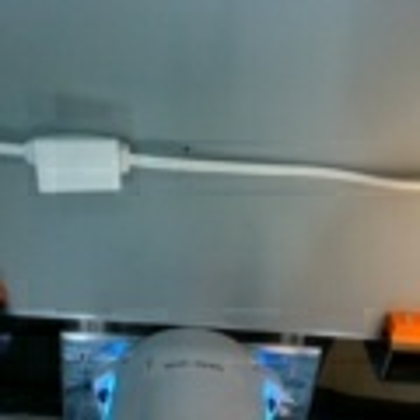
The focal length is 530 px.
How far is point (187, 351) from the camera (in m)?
0.48
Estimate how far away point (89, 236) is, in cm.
34.2
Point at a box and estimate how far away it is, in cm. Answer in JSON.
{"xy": [78, 162], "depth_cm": 29.3}
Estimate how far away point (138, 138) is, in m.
0.31
